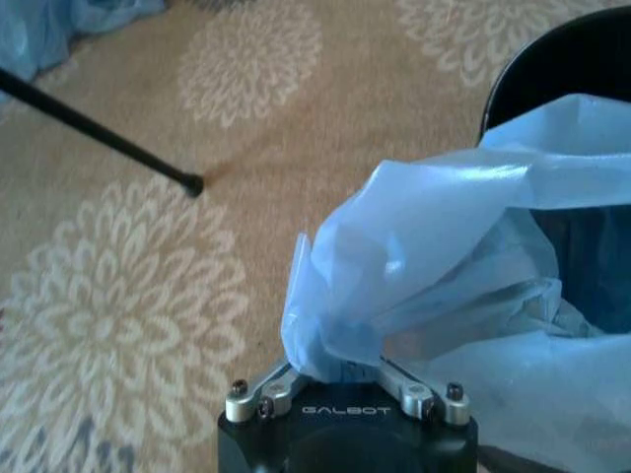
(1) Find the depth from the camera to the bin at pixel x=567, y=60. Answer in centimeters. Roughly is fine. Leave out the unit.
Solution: 23
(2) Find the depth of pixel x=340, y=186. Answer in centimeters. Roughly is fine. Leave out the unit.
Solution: 53
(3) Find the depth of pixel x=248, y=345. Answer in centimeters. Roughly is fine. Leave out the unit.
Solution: 44
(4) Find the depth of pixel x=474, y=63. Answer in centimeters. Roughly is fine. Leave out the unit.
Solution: 60
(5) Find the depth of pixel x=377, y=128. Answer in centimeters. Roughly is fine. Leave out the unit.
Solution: 57
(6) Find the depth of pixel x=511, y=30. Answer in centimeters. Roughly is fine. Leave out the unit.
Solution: 62
